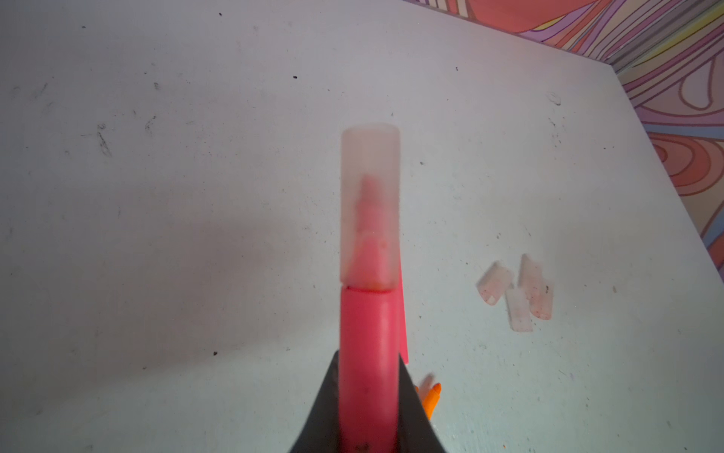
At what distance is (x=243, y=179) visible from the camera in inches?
7.30

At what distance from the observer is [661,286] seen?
0.352 meters

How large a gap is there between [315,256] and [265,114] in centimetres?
11.7

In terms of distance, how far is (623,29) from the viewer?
500 mm

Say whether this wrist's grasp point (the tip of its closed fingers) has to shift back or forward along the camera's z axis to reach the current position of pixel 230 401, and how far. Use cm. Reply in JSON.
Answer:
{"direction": "forward", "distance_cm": 5.2}

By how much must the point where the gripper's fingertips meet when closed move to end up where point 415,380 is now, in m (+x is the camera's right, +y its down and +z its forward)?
(0.039, 0.059, 0.095)

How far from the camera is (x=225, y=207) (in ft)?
0.576

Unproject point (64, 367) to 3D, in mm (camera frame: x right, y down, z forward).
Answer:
(-150, 68, 126)

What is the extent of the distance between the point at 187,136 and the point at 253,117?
0.160 feet

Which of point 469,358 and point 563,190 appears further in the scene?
point 563,190

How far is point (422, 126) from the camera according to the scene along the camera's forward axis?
0.271 metres

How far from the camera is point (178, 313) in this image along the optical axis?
149 mm

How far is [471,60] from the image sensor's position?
344 mm

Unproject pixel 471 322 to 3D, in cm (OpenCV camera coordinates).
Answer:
(9.4, 8.2, 22.2)

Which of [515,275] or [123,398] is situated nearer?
[123,398]

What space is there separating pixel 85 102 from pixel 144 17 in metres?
0.082

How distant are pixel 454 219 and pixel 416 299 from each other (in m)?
0.087

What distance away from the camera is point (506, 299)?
24.1cm

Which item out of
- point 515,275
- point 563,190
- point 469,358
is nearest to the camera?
point 469,358

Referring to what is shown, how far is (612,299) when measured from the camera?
303 millimetres

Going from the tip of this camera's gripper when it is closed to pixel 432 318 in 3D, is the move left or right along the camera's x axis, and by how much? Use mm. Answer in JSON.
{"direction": "right", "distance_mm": 57}

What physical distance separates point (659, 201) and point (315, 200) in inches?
22.94

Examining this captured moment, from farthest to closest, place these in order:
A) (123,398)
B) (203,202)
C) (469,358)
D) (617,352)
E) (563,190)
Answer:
1. (563,190)
2. (617,352)
3. (469,358)
4. (203,202)
5. (123,398)

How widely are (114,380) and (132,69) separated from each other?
189 millimetres

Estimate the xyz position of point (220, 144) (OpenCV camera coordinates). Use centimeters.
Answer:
(-10.7, -5.4, 18.7)

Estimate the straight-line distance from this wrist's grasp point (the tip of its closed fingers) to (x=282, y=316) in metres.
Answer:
0.092

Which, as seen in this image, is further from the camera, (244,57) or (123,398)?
(244,57)
